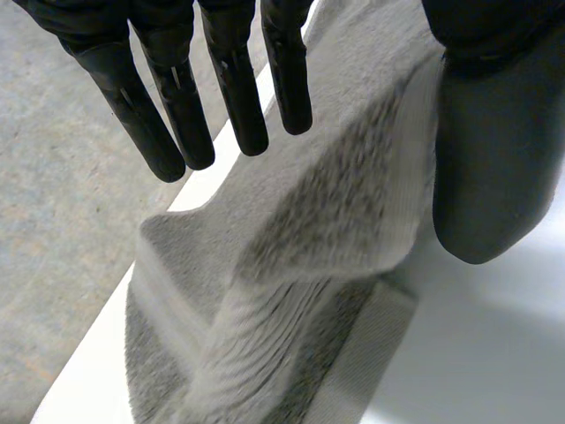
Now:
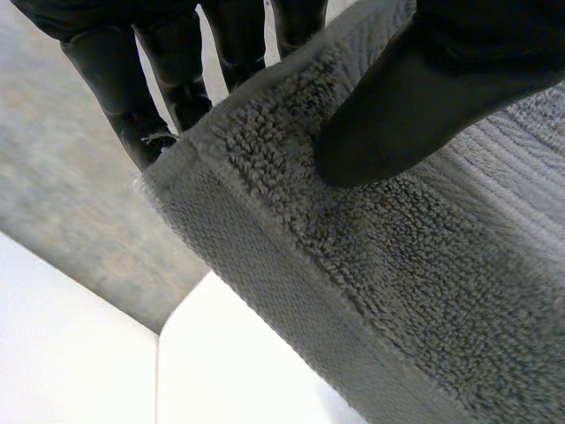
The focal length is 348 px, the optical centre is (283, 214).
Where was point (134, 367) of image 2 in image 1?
out of view
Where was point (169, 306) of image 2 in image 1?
[36, 395]
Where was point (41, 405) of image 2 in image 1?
out of view
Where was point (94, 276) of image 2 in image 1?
out of view
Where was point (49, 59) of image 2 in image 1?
out of view
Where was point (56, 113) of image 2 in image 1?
out of view
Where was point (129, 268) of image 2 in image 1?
out of view
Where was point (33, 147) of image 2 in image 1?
out of view
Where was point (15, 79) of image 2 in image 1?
out of view
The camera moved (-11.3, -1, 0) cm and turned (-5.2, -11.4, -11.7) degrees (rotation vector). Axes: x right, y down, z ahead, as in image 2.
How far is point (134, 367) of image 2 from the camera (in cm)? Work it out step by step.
Match in image 1: out of view, so can't triangulate
Depth ≈ 51.1 cm
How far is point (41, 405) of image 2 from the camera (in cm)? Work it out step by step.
Match in image 1: out of view, so can't triangulate
Depth ≈ 35.7 cm
